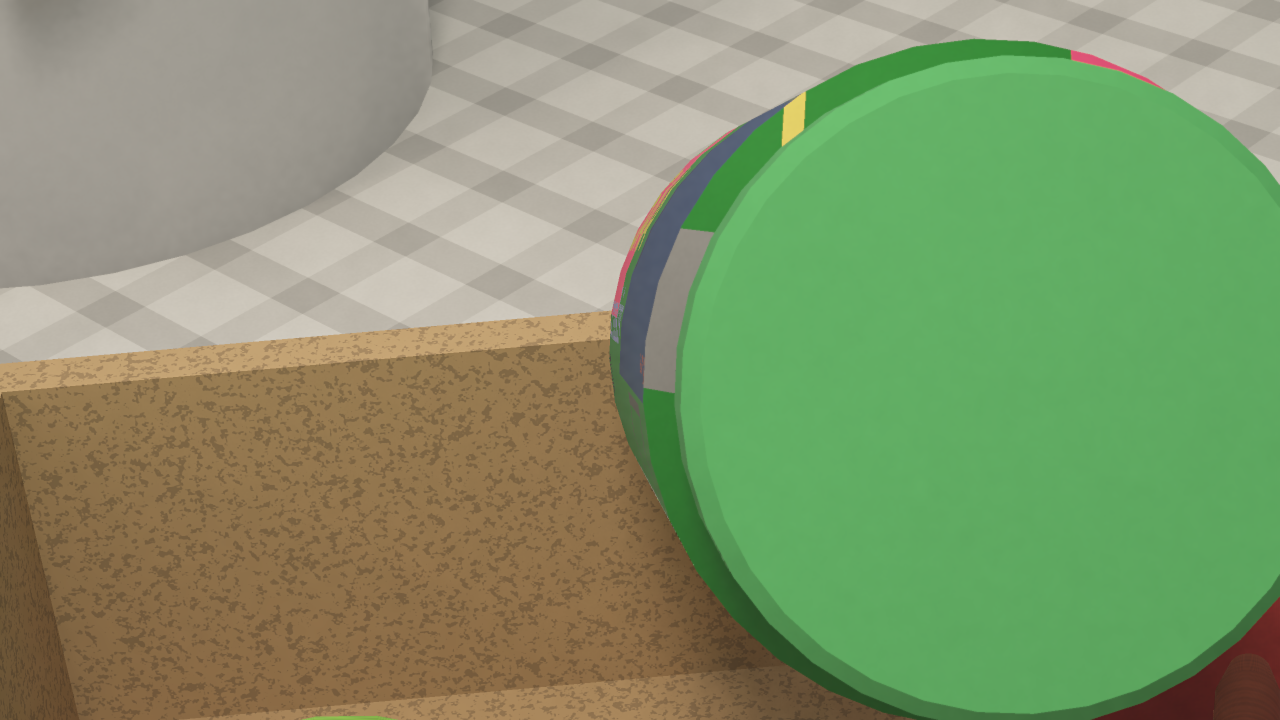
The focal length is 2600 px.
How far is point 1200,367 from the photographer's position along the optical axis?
28.0cm

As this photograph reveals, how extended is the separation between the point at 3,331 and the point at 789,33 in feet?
0.729

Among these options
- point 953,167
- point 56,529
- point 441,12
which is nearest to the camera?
point 953,167

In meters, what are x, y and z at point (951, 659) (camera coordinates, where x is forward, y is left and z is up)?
(0.280, -0.034, -0.032)

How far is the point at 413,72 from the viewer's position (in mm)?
651

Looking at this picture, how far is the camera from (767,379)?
0.278m

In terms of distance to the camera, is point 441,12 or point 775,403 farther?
point 441,12

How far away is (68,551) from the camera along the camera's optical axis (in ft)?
1.445

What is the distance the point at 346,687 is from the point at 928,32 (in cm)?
29.0

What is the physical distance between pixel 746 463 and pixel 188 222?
0.346 metres

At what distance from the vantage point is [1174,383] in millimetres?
280

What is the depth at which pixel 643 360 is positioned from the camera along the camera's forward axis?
0.983 ft

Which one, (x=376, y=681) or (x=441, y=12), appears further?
(x=441, y=12)

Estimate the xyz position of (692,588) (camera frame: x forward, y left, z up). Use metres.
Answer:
(0.453, -0.009, -0.040)

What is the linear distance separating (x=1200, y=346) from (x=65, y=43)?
348 mm

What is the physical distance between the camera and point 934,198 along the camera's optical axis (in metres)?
0.278

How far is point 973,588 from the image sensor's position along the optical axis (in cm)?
28.0

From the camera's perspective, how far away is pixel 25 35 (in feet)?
1.849

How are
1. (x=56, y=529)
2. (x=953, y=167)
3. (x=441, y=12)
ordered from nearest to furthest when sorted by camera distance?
(x=953, y=167), (x=56, y=529), (x=441, y=12)

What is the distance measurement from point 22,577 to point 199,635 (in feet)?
0.125

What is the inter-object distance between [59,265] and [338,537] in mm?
182

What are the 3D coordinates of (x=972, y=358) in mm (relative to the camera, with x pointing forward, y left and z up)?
(279, -36, 0)
